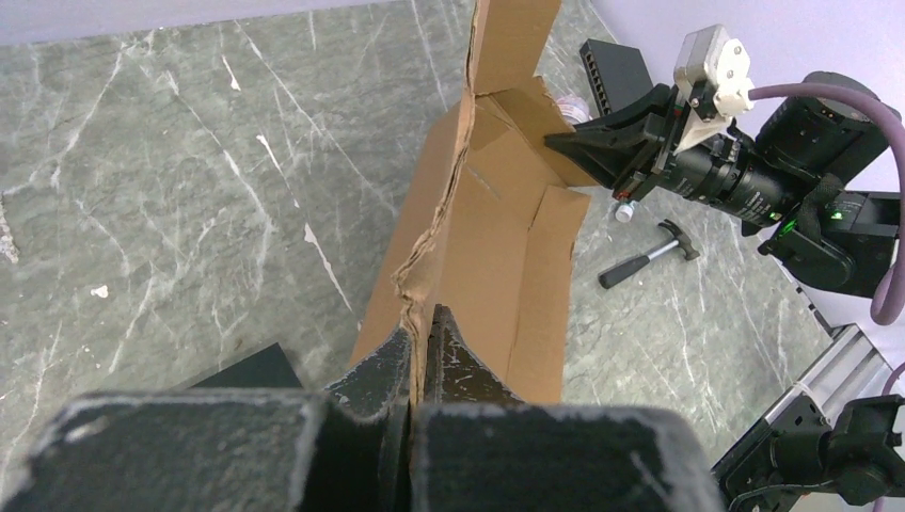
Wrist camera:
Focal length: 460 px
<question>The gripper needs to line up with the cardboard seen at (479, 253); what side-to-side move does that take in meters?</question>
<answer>right by 0.032m</answer>
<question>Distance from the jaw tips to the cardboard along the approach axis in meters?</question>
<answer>0.216m</answer>
